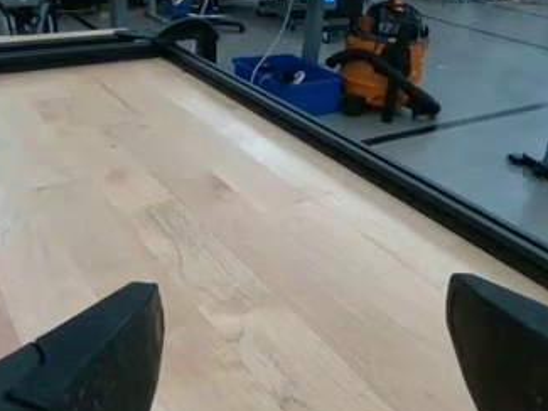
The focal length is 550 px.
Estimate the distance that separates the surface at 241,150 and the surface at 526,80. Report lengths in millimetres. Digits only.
3480

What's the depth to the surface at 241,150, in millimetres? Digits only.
506

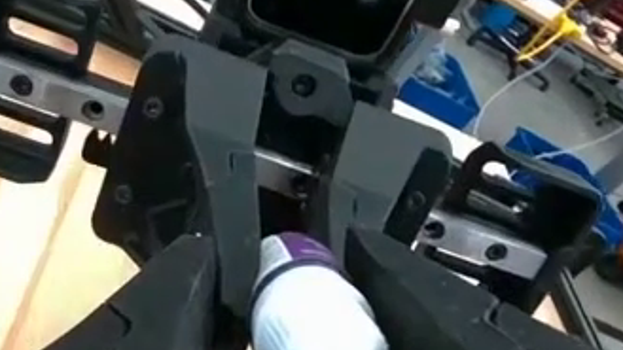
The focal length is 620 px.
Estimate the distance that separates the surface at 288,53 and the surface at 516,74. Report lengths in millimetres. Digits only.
3708

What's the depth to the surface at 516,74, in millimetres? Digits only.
3648

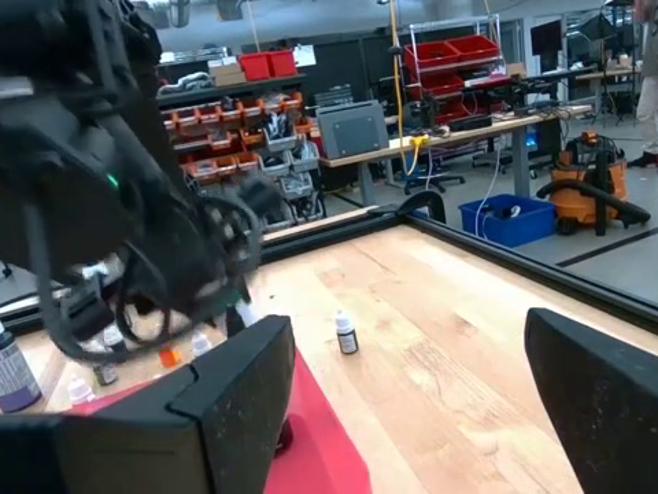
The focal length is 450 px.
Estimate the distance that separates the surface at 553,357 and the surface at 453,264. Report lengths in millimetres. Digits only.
513

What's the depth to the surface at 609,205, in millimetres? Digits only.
2426

